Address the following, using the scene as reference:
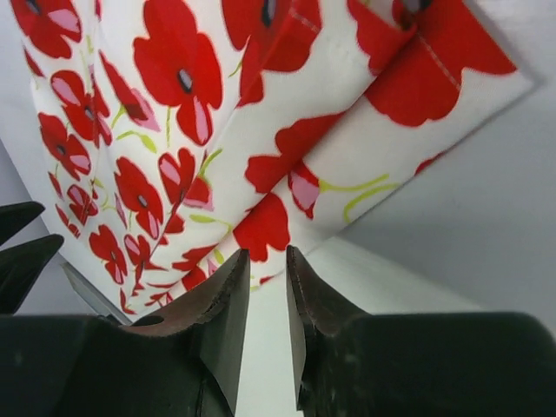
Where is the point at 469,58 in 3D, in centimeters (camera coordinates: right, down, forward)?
(5.0, -4.0, 9.0)

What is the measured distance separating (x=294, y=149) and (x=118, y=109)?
132 millimetres

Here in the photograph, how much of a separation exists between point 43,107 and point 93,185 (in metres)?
0.09

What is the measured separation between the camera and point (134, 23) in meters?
0.17

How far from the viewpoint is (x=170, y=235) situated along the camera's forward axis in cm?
21.5

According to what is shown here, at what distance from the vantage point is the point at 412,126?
0.354 feet

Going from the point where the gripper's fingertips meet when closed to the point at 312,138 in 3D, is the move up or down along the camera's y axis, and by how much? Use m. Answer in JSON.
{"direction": "up", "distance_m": 0.046}

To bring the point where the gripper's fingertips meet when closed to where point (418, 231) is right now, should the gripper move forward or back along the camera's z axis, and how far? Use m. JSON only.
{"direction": "back", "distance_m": 0.027}

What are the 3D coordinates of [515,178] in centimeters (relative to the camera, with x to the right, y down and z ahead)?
(6.6, -0.9, 9.5)

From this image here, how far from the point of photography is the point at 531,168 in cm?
9.1

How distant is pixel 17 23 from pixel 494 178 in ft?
1.15

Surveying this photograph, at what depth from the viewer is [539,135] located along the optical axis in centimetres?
8.7

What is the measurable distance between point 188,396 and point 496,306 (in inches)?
4.10

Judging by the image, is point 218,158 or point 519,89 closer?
point 519,89

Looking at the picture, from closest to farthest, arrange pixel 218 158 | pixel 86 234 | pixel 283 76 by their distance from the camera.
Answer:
pixel 283 76, pixel 218 158, pixel 86 234

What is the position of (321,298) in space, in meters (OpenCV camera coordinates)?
(0.011, 0.023, 0.089)

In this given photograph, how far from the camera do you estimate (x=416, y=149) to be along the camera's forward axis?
11.0 cm

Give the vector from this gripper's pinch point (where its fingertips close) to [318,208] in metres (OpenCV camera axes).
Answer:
(0.022, -0.020, 0.000)

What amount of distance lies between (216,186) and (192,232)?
51mm

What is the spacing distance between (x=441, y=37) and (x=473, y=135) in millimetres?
28

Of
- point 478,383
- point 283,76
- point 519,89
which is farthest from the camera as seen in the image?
point 283,76

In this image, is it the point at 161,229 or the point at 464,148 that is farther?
the point at 161,229

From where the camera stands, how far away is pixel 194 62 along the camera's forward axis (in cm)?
14.8

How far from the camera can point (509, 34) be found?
82 millimetres

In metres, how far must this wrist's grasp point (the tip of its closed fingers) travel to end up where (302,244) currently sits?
0.03

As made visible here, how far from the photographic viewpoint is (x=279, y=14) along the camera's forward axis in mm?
105

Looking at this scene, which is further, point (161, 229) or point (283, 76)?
point (161, 229)
